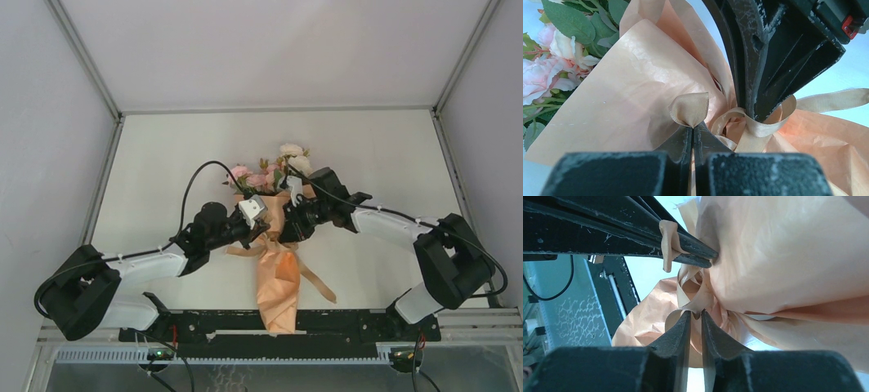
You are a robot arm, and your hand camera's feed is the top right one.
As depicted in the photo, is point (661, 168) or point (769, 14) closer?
point (661, 168)

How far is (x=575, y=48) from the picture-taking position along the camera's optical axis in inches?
8.13

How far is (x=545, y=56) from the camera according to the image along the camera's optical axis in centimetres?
23.2

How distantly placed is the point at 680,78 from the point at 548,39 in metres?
0.208

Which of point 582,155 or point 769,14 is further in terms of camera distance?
point 769,14

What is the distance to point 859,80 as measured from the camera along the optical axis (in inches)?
10.54

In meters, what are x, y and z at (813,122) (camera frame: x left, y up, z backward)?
(-0.125, -0.026, -0.196)

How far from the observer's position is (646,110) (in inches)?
5.44

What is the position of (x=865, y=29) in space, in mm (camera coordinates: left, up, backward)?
(-98, 40, -106)

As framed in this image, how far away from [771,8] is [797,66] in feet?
0.158

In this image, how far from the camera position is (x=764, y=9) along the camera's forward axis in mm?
88

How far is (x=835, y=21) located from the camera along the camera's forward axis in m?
0.097

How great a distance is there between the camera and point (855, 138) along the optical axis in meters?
0.182

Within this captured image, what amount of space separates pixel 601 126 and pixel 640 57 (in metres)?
0.061

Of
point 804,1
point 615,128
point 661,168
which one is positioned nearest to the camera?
point 661,168

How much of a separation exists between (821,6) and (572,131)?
0.177m

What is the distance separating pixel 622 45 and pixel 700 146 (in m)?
0.086

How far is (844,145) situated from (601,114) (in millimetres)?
232

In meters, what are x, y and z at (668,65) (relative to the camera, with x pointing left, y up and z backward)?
(0.020, 0.024, -0.139)

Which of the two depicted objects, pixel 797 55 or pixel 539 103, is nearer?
pixel 797 55

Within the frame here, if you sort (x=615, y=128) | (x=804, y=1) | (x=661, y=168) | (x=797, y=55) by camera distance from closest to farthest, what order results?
(x=661, y=168) → (x=804, y=1) → (x=797, y=55) → (x=615, y=128)

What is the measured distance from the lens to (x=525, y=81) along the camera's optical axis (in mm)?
168

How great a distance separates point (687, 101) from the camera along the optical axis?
0.348 feet
